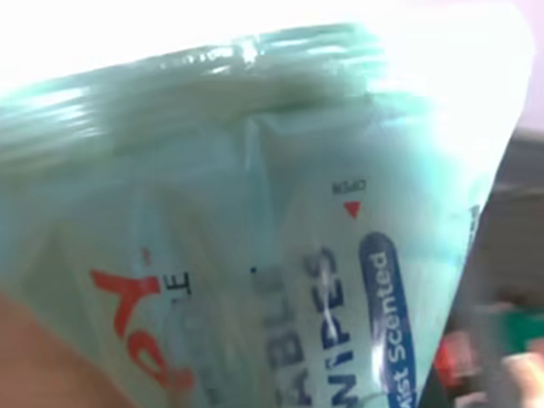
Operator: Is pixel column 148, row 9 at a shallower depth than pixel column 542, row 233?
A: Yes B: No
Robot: B
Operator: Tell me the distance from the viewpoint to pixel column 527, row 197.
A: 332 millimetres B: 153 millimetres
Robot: A
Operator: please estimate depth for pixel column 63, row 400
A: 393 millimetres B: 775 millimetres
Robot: A
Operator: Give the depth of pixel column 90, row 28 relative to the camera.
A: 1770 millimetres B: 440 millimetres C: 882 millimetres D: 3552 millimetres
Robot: B
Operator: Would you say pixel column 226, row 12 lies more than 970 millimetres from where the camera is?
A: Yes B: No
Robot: B
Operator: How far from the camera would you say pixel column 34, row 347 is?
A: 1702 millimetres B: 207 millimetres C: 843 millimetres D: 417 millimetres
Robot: D
